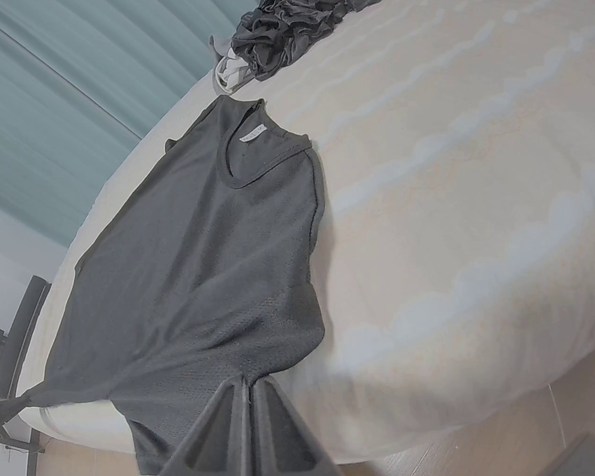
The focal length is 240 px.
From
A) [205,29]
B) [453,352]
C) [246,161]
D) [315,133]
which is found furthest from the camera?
[205,29]

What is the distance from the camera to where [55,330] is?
38.1 centimetres

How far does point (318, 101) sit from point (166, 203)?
229mm

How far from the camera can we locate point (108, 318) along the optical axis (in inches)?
9.09

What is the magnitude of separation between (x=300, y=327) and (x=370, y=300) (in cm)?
3.5

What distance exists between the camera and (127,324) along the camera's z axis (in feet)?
0.644

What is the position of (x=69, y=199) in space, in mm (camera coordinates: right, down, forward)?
(-1998, -387, 1533)

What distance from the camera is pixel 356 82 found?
0.708 ft

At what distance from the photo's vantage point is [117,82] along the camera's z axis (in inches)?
44.47

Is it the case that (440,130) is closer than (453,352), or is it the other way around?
(453,352)

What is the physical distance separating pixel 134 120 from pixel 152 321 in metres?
1.776

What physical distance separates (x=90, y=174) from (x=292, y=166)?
214.7 cm

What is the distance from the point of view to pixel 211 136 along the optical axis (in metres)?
0.331

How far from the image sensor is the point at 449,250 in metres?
0.103

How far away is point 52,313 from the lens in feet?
1.573

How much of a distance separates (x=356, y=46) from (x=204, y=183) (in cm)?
25.8

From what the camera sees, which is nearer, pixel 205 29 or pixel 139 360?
pixel 139 360

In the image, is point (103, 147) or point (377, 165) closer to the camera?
point (377, 165)

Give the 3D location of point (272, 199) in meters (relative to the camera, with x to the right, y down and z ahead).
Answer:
(-0.018, -0.028, 0.176)

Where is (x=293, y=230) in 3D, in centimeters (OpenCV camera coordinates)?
(-0.2, -0.4, 14.1)

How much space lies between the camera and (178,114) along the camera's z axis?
2.453 ft

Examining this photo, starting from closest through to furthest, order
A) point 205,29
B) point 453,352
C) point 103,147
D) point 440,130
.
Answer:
point 453,352
point 440,130
point 205,29
point 103,147

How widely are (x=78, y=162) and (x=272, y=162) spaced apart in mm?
2122
